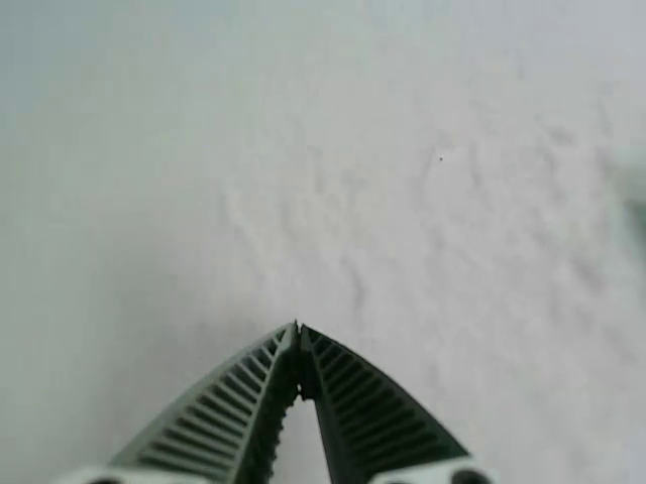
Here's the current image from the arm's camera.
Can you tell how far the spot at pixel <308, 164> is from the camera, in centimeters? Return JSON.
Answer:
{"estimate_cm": 19.1}
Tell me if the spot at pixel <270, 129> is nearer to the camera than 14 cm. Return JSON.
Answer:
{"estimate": false}
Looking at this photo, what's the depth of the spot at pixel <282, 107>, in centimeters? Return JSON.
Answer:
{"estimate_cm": 20.0}
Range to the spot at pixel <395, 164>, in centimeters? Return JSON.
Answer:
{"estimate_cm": 18.7}
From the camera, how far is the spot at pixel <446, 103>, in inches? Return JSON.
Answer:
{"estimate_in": 7.7}
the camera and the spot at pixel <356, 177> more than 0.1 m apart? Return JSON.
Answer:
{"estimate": true}
